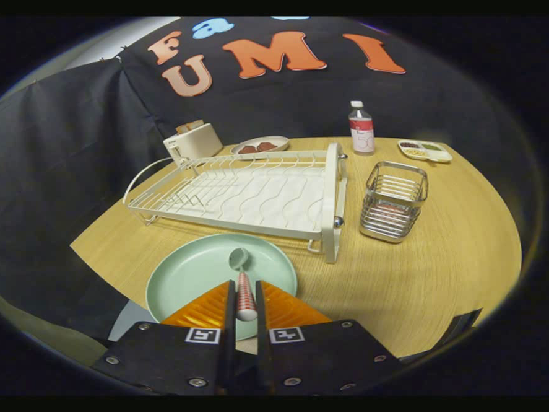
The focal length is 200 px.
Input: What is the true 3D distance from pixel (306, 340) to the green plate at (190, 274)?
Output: 247 mm
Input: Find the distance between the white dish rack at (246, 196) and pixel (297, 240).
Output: 175 mm
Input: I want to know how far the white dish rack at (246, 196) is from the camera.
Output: 424 mm
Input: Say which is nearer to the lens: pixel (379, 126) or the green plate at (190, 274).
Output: the green plate at (190, 274)
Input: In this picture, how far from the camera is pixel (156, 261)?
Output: 312 mm
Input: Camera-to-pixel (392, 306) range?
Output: 180 mm
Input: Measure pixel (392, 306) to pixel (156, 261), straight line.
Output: 380 mm
